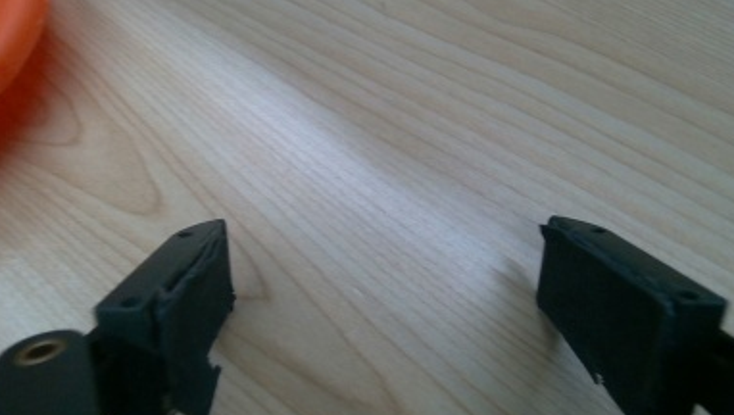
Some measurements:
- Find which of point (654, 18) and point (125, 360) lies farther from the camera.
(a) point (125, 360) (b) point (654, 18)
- b
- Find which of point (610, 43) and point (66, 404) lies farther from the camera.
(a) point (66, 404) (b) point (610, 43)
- b
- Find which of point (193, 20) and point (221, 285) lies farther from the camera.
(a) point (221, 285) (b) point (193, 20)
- b
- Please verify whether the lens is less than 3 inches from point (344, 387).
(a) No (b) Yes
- a
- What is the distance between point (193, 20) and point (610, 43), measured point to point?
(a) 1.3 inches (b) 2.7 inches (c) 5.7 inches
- c
